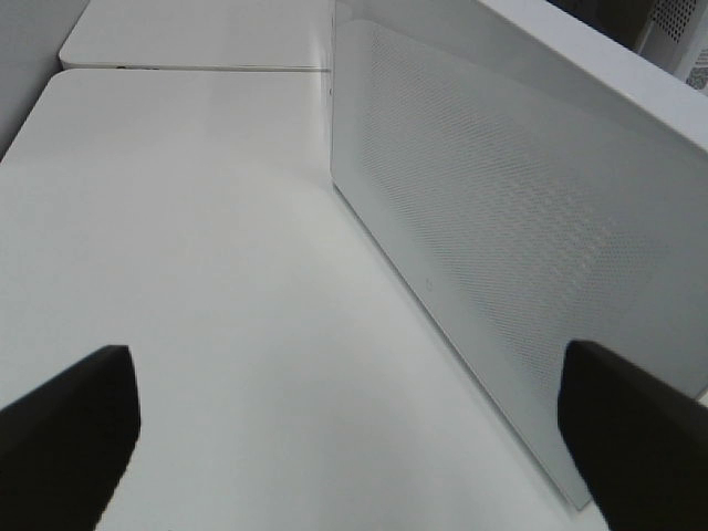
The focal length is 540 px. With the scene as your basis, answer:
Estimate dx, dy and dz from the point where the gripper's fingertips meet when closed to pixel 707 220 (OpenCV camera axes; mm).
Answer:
(122, -39, 68)

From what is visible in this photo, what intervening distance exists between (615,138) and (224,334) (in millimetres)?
293

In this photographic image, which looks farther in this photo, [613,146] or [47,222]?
[47,222]

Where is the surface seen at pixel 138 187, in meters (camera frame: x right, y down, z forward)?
(-0.197, -0.050, 0.508)

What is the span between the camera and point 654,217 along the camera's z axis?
0.680 feet

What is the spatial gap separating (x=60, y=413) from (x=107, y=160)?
493 mm

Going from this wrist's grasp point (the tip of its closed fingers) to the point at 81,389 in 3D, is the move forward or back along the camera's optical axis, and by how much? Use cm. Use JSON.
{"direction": "back", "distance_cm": 2.4}

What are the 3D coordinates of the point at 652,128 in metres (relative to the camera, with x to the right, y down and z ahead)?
(0.107, -0.040, 0.196)

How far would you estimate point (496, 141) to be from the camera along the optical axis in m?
0.276

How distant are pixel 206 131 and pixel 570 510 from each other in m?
0.460

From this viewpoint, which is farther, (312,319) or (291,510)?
(312,319)

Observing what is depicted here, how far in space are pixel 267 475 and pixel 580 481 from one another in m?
0.182

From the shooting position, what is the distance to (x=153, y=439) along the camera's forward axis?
13.70 inches

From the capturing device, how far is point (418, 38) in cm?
30.9

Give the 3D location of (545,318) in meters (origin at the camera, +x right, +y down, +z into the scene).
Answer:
(0.101, 0.040, 0.286)

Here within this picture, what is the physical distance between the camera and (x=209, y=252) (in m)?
0.455

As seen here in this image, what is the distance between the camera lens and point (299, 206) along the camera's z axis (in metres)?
0.494

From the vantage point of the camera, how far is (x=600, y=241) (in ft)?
0.774

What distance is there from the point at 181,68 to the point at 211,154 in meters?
0.171

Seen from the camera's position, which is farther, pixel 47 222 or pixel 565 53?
pixel 47 222

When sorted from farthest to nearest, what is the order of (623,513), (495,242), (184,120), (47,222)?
(184,120)
(47,222)
(495,242)
(623,513)

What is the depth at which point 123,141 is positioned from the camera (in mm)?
555

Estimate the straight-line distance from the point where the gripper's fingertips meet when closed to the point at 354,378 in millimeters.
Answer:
265

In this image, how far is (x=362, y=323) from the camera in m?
0.409

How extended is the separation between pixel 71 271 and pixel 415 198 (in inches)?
11.09

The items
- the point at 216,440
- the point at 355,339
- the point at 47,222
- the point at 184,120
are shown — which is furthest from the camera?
the point at 184,120

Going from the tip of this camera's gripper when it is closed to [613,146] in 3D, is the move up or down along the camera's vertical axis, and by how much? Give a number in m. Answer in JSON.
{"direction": "up", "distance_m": 0.069}
